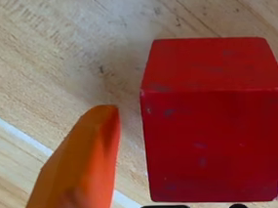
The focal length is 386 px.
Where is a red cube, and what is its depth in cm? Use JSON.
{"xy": [212, 119], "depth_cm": 10.4}
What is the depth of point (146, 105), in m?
0.103
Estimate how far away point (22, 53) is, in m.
0.140
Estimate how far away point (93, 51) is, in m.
0.139
